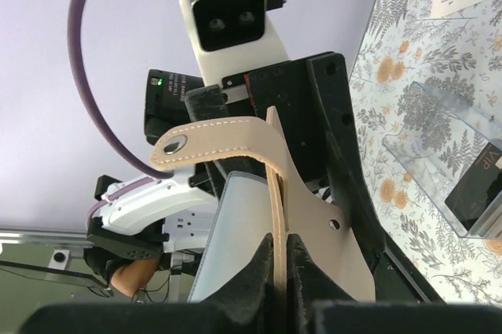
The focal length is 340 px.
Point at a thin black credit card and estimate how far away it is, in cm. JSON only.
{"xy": [491, 172], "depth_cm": 33.9}
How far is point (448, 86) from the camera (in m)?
0.469
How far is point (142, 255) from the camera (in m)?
0.518
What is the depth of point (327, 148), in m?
0.201
